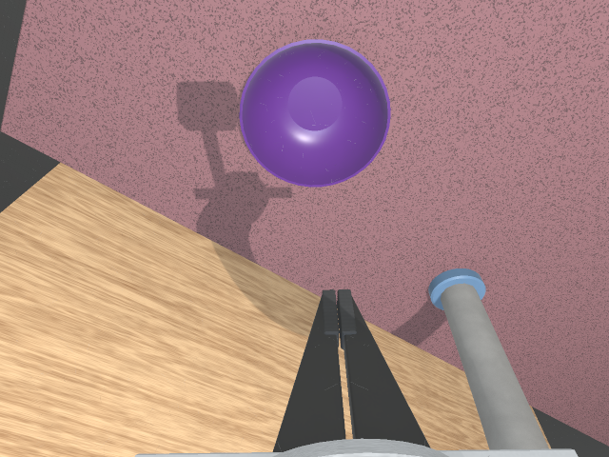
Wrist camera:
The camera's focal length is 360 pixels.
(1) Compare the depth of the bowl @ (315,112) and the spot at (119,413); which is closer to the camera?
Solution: bowl @ (315,112)
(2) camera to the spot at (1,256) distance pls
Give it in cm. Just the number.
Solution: 60.0
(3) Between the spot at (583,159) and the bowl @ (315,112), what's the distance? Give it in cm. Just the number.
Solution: 35.8
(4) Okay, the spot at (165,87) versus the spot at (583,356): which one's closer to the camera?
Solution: spot at (165,87)
